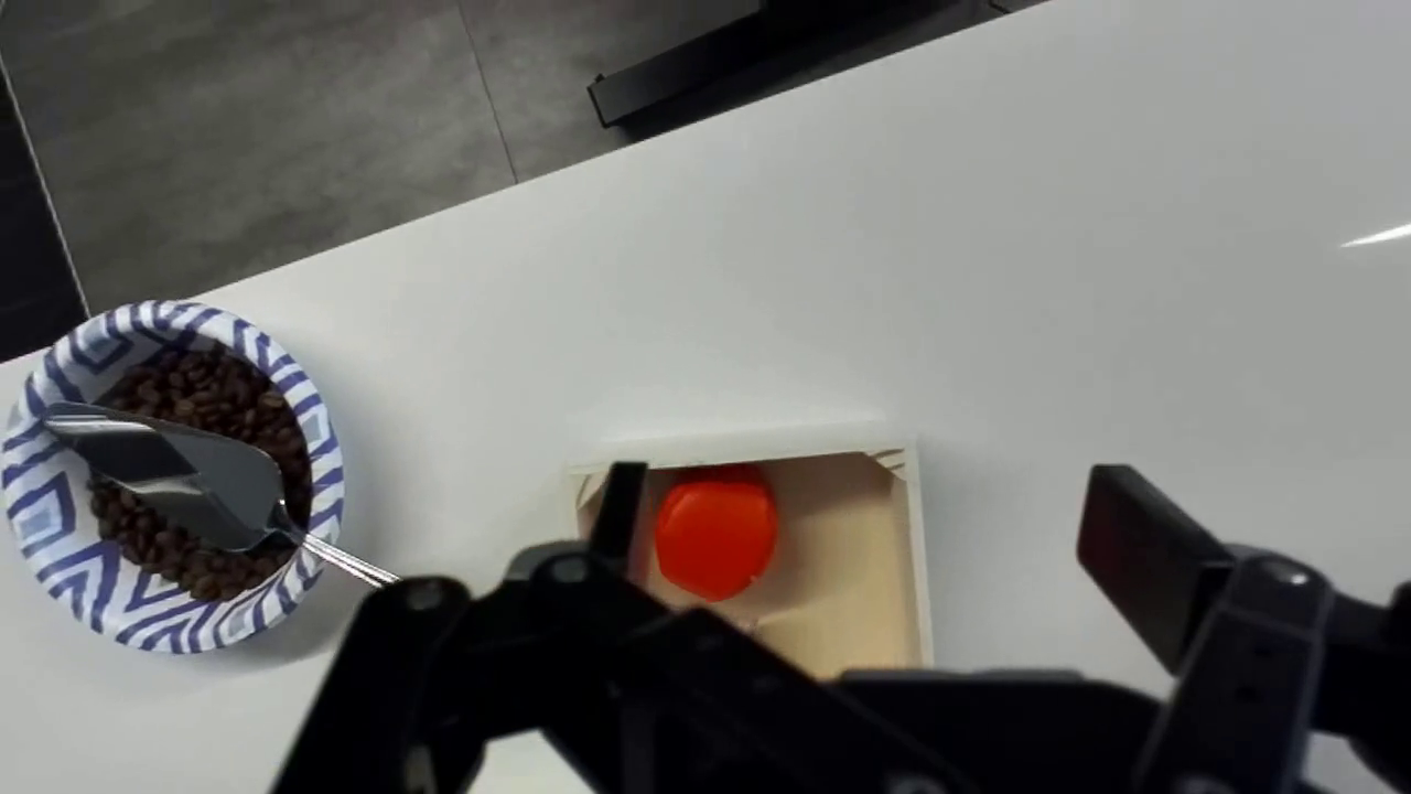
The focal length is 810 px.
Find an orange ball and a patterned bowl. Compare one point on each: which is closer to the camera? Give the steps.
Orange ball: pixel (718, 519), depth ~ 31.5 cm
Patterned bowl: pixel (125, 602), depth ~ 36.0 cm
Comparison: 31.5 < 36.0
Answer: orange ball
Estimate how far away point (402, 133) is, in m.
1.26
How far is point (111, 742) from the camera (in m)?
0.40
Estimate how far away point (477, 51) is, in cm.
124.5
